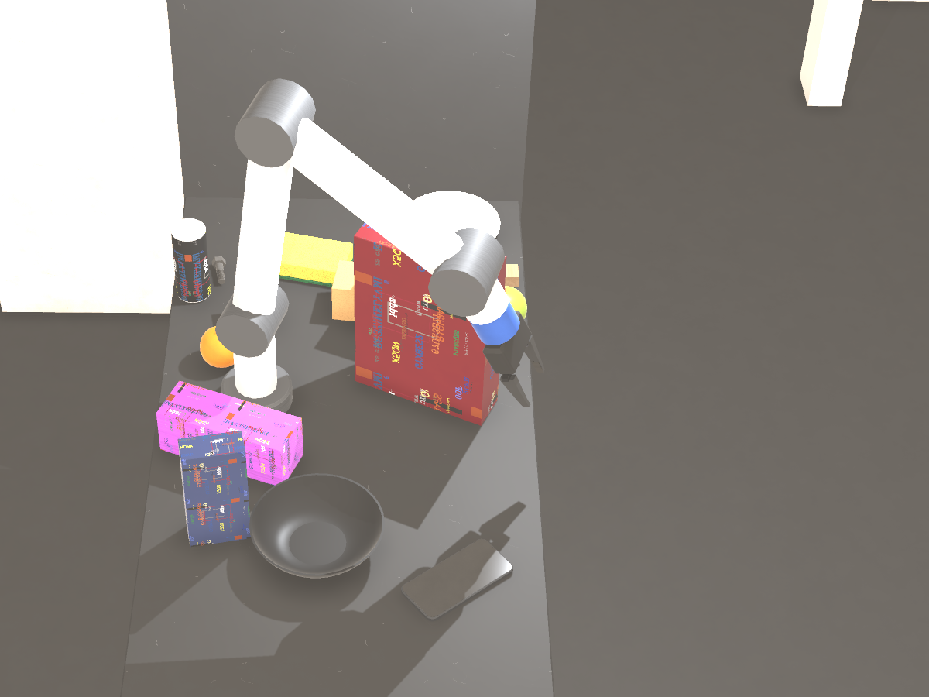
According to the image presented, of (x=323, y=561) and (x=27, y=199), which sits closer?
(x=323, y=561)

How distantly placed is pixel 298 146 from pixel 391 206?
0.140 meters

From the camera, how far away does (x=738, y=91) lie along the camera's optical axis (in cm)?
494.6

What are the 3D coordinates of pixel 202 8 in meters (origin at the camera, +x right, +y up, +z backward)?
(-0.409, 0.531, -2.944)

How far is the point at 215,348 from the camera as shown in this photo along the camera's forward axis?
9.178ft

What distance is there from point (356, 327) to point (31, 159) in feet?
4.775

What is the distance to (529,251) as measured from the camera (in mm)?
4455

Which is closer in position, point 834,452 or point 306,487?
point 306,487

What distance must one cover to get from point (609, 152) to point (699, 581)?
1.381 meters

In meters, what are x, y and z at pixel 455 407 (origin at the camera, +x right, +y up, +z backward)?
(-0.013, -0.087, -2.767)

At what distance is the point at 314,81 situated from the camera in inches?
119.94

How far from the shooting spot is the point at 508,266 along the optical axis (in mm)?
2996

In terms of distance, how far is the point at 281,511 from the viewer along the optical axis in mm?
2613

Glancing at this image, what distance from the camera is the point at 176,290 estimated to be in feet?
9.643

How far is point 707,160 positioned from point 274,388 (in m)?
2.226

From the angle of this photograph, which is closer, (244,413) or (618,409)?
(244,413)

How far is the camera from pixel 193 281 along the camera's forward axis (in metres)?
2.905
